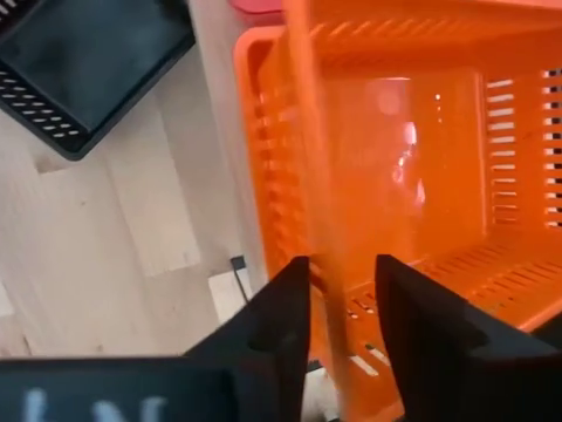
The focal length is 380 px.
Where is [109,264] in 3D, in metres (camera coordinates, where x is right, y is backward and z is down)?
(-0.139, -0.318, 0.043)

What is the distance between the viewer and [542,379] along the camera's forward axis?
0.136 ft

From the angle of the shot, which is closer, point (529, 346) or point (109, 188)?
point (529, 346)

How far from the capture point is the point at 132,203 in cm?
31.7

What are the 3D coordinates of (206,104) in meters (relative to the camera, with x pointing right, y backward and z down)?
(-0.061, -0.322, -0.088)

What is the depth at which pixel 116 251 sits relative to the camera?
0.318 metres

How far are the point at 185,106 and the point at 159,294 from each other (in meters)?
0.160

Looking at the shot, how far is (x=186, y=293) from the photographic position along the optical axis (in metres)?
0.336

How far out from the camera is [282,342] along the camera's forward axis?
0.213ft

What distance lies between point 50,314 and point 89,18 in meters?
0.230

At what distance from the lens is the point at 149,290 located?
12.92 inches

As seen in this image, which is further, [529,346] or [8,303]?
[8,303]

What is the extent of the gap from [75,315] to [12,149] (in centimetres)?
13.6

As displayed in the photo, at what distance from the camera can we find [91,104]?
0.980 ft

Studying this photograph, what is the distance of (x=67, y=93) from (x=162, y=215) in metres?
0.114

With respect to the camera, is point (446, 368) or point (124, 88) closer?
point (446, 368)

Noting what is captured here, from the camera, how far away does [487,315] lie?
0.068m

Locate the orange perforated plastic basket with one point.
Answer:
[449,164]
